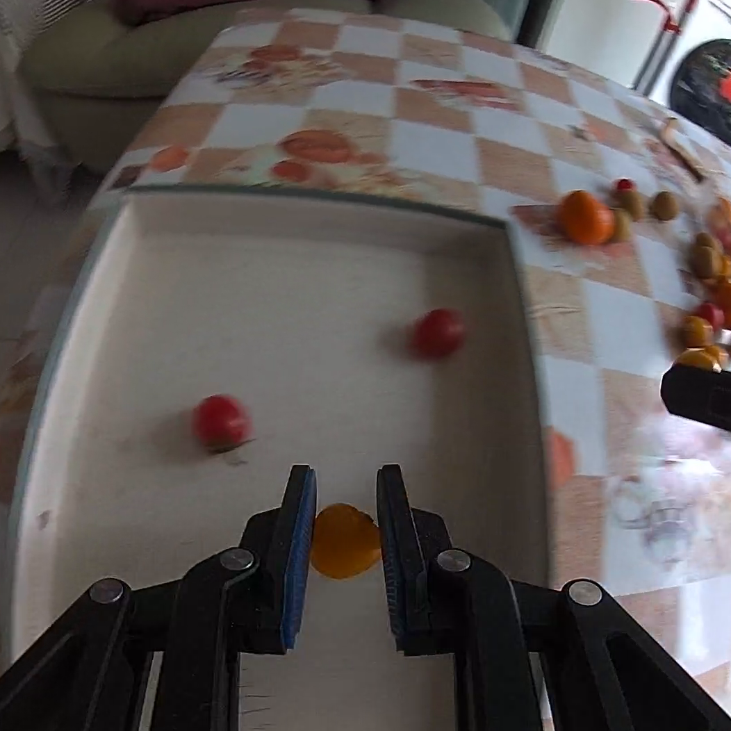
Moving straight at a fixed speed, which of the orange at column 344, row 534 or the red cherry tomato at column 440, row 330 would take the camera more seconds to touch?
The red cherry tomato
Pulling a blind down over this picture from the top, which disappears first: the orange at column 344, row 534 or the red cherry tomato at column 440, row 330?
The red cherry tomato
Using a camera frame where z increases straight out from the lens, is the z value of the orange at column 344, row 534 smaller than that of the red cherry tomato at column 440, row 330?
Yes
